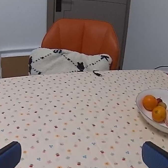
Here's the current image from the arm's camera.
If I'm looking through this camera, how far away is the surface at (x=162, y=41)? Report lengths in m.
About 1.451 m.

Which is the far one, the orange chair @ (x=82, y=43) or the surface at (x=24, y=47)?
The surface at (x=24, y=47), by depth.

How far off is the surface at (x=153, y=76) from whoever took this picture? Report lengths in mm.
The surface at (x=153, y=76) sits about 737 mm away.

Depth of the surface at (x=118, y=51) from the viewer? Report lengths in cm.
Approximately 105.3 cm.

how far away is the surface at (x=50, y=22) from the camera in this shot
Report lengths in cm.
I'd say 173.7 cm.

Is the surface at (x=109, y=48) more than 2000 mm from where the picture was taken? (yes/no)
No.

